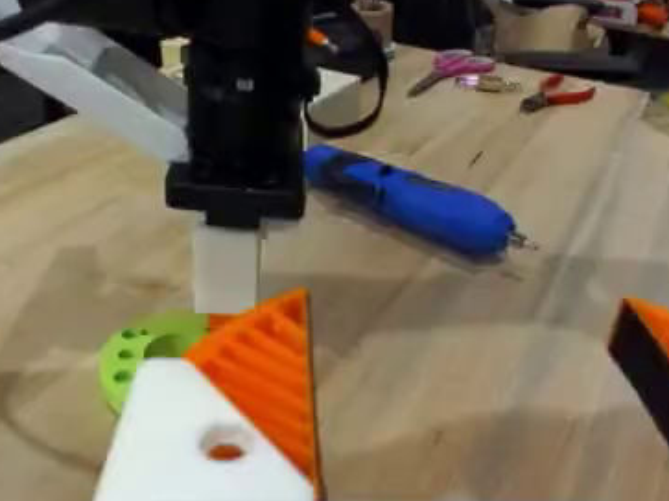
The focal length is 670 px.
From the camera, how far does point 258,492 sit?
5.26 inches

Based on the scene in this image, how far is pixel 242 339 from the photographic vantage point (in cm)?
19.2

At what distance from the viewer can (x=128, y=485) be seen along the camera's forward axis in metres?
0.122

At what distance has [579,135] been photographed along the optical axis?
0.761 m

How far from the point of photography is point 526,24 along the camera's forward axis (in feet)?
5.679

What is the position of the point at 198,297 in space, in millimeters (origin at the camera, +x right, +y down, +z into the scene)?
(-71, 24, 345)

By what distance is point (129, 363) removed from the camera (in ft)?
1.245

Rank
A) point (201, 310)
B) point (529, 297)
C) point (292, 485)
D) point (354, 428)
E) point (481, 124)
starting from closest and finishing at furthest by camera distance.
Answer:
1. point (292, 485)
2. point (201, 310)
3. point (354, 428)
4. point (529, 297)
5. point (481, 124)

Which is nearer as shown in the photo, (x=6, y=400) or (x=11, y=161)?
(x=6, y=400)

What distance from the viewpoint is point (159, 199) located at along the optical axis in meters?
0.588

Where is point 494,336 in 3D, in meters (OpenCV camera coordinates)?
(0.107, 0.058, 0.453)

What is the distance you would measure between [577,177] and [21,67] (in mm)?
530

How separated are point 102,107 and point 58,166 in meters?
0.365

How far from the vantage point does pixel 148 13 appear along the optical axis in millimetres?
283

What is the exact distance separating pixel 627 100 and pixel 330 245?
0.535m

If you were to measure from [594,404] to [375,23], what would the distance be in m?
0.670

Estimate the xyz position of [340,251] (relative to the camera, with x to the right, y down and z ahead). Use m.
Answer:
(0.004, 0.001, 0.533)

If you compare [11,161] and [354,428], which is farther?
[11,161]

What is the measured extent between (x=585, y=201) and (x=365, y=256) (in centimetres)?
23.3

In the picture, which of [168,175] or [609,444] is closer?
[168,175]

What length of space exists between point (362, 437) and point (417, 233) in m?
0.230

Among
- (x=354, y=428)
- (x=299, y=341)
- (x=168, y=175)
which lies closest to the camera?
(x=299, y=341)

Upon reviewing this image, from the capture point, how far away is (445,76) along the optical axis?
3.000ft
